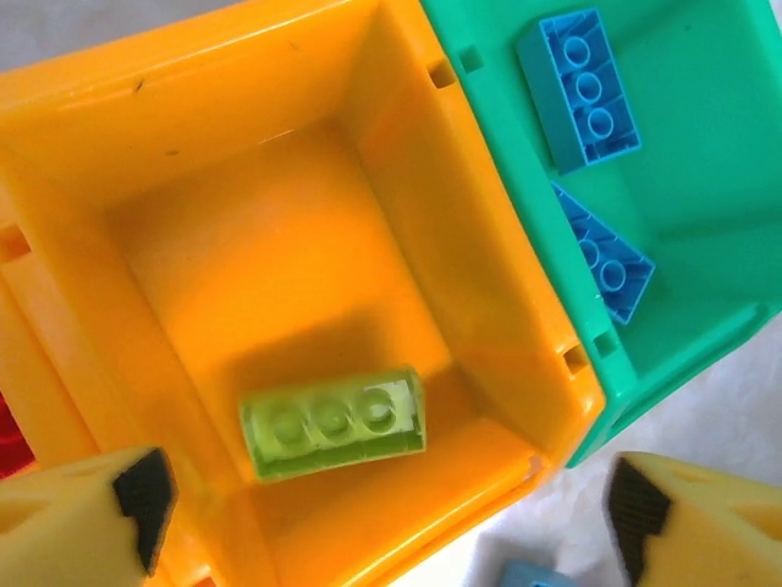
To pick up the short lime green brick, how wide is it across? I need it in cm.
2.8
How much does the short lime green brick measure along its longest side? I need it in cm.
5.9
Tell me the distance from the camera to the green bin. I need it in cm.
21.6
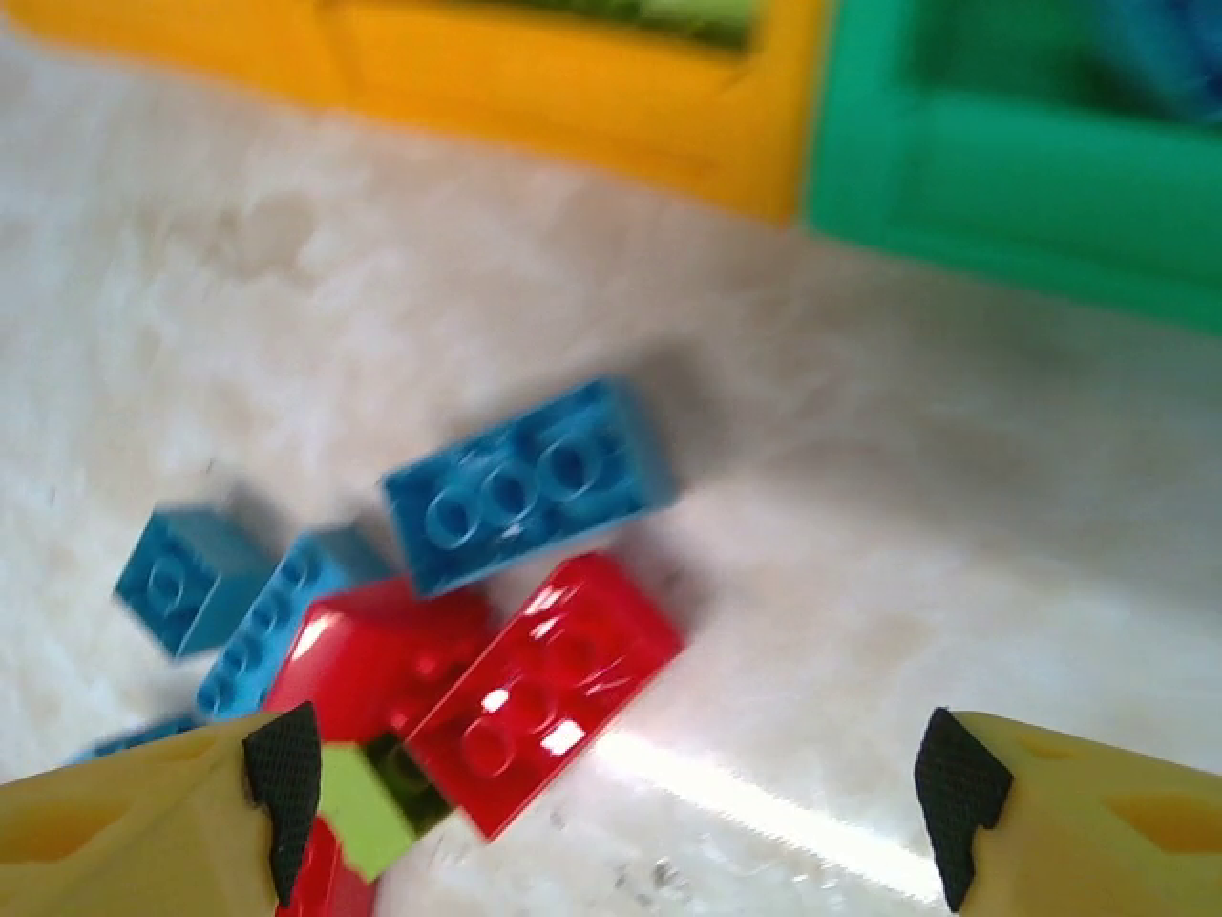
To pick up the red brick at (556,690), how wide is it across? I need it in cm.
3.1
How much does the red brick at (556,690) measure along its longest side? I need it in cm.
6.7
Tell me the distance from the camera to the red brick at (556,690). I need it in cm.
16.7
